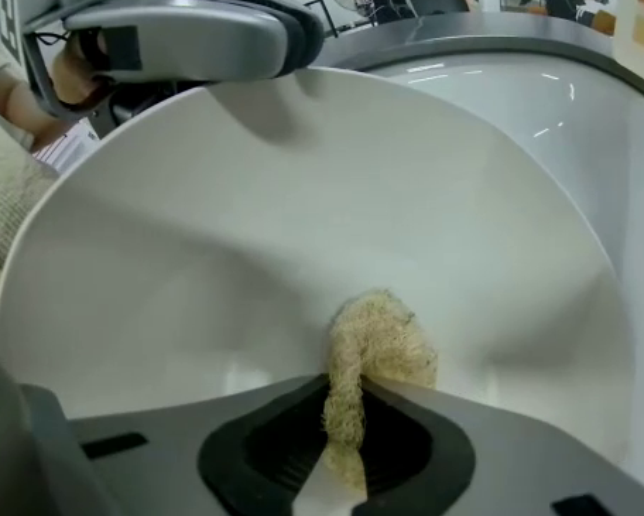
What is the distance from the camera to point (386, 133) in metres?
0.107

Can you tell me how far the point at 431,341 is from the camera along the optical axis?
12.6 centimetres

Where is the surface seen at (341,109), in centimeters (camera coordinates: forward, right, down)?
(10.3, 0.9, -8.1)

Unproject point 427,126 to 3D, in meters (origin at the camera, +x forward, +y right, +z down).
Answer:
(0.103, 0.058, -0.076)

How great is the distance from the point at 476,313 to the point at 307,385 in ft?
0.390

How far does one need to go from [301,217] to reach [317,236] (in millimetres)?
15

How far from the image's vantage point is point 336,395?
8.9 cm

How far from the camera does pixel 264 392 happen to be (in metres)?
0.081

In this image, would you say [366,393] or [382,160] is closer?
[366,393]

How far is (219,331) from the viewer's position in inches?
5.23

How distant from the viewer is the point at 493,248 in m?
0.112

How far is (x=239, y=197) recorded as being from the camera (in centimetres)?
11.8

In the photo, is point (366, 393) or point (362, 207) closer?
point (366, 393)

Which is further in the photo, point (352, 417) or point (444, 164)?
point (444, 164)

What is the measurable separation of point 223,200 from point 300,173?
0.046 metres

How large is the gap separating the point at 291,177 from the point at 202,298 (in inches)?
3.69

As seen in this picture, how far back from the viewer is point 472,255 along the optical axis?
4.66 inches

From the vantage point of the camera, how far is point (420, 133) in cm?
10.5

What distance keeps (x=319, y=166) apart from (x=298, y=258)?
0.180 feet

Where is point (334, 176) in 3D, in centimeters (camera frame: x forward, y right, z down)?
(11.7, 0.6, -4.6)

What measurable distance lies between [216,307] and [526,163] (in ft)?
0.731
